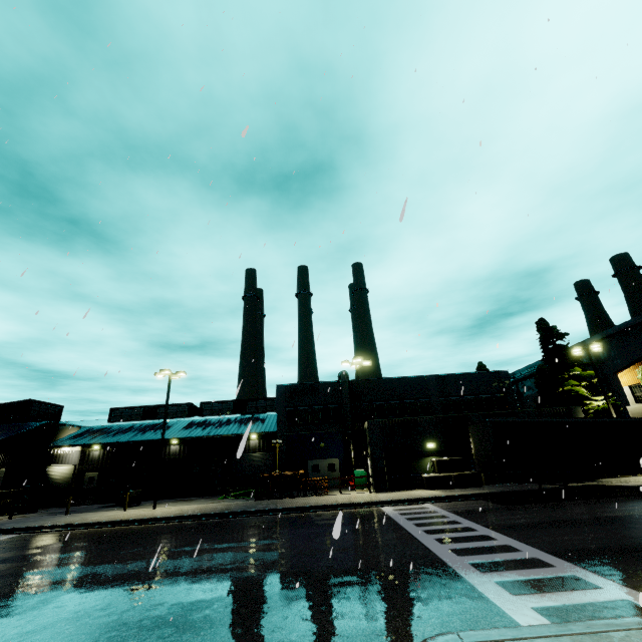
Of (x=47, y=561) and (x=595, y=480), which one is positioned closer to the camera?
(x=47, y=561)

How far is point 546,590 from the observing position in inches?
263

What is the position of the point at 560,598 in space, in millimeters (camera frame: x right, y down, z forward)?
(4687, 5434, 6289)

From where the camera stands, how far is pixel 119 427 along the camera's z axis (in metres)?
38.1

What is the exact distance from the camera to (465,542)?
10484mm

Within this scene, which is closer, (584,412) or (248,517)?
(248,517)

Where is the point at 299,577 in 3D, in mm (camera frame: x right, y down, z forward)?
(-564, 6706, 8398)

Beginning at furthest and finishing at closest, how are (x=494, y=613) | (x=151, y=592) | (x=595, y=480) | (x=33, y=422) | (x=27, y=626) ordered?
(x=33, y=422), (x=595, y=480), (x=151, y=592), (x=27, y=626), (x=494, y=613)

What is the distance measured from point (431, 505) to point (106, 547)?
15879mm

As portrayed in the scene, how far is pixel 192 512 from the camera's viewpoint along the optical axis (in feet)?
65.4

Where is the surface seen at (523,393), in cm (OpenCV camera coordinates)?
(3945, 1420, 6266)

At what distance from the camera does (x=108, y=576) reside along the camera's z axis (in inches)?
377

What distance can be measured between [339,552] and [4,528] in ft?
69.2

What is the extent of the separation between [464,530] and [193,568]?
31.4ft

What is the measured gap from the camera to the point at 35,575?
1017 cm

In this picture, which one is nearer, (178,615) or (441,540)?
(178,615)

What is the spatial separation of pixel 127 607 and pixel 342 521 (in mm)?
10160

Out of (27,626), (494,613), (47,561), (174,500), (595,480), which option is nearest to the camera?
(494,613)

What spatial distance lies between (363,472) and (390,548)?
56.6ft

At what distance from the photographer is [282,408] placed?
33062 mm

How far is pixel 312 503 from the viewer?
20188 millimetres

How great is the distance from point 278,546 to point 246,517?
7.85 metres

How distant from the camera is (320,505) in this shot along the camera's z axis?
18.9m
